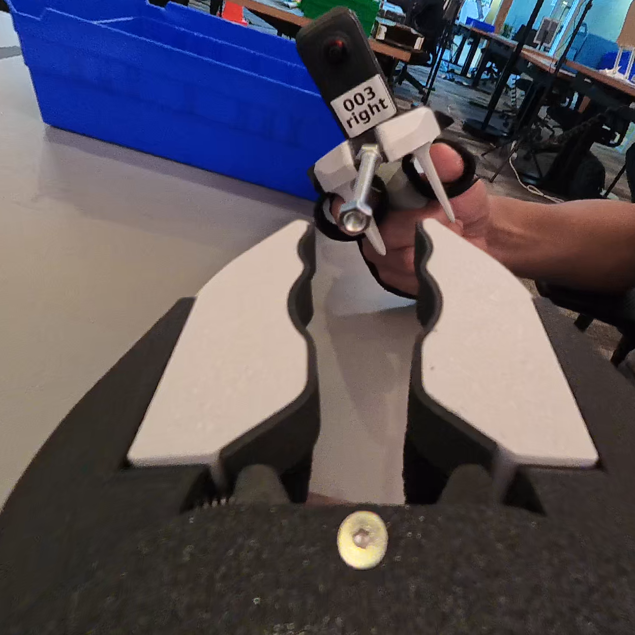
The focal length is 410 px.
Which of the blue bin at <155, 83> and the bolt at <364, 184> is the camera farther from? the blue bin
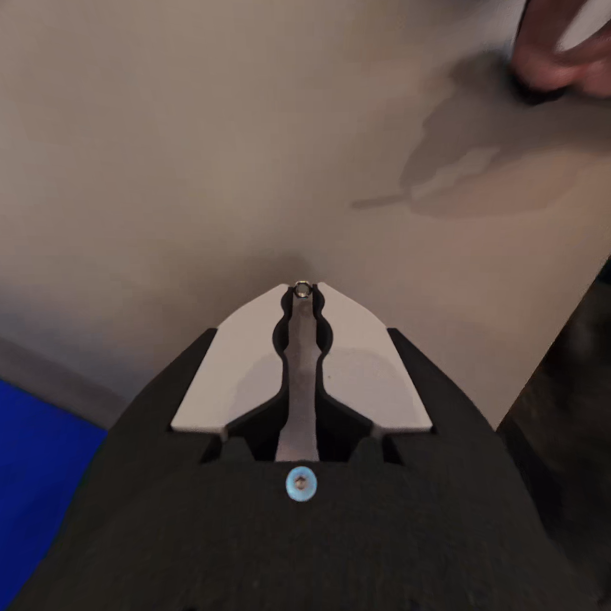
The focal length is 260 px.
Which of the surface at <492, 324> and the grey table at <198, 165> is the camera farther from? the surface at <492, 324>
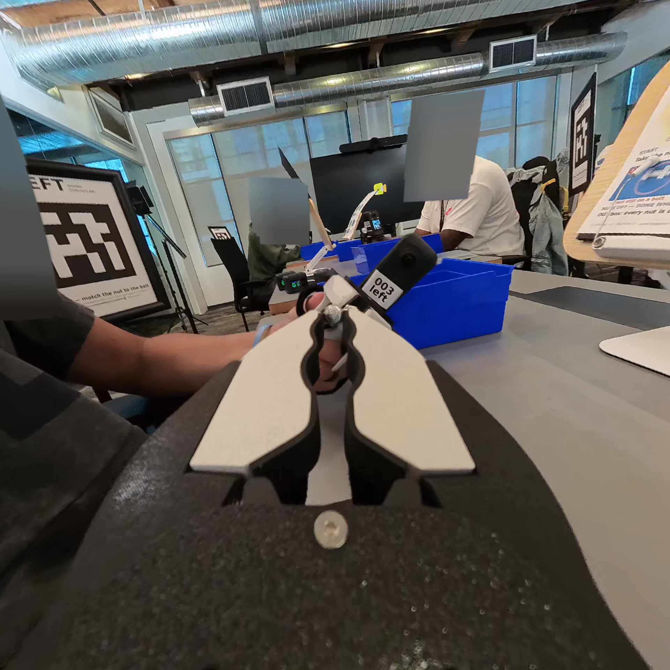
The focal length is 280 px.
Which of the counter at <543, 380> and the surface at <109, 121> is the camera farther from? the surface at <109, 121>
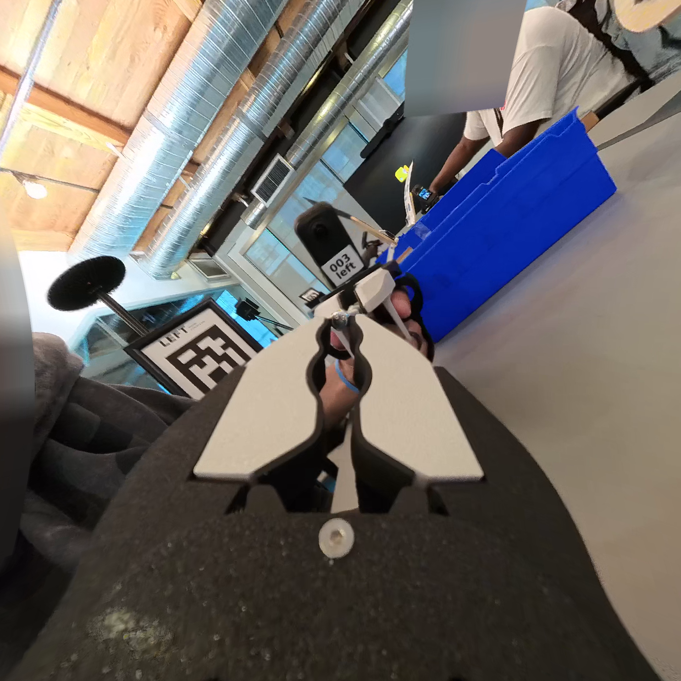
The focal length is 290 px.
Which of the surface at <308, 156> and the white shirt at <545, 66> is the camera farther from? the surface at <308, 156>
